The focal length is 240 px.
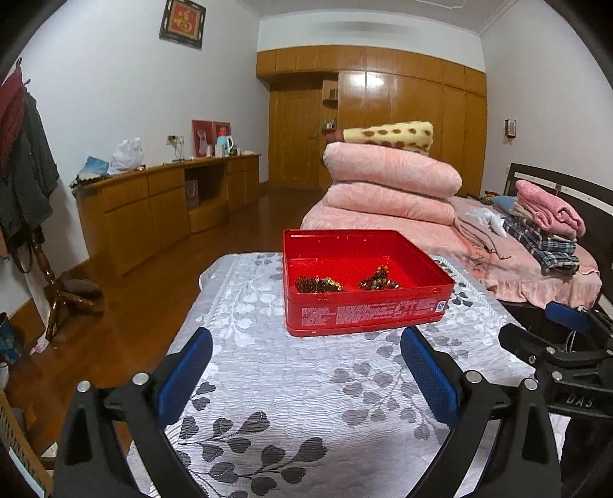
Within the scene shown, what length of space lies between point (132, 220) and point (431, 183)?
1661 millimetres

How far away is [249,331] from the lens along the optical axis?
0.974 feet

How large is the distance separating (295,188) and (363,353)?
3.878 meters

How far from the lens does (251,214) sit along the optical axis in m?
2.458

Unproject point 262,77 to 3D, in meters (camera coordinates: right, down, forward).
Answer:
(-0.702, -2.925, 2.868)

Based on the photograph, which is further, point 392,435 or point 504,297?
point 504,297

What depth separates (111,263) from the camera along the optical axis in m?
1.097

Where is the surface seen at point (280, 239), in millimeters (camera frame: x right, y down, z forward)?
(-206, -173, 1857)

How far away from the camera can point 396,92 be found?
2.485 meters

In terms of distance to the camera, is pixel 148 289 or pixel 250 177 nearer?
pixel 148 289

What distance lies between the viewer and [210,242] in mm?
1748

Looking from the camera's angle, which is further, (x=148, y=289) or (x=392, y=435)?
(x=148, y=289)

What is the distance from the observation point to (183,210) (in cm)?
161.9

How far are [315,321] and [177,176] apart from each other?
1.690 metres

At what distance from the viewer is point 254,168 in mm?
2614

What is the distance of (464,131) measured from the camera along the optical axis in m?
2.443

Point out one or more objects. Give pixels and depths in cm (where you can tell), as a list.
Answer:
- wooden cabinet (160, 207): 138.5 cm
- bed (517, 260)
- grey leaf-patterned cloth (306, 383): 22.9 cm
- coat stand (45, 263)
- red tin box (364, 318): 29.1 cm

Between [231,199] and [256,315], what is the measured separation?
2196mm
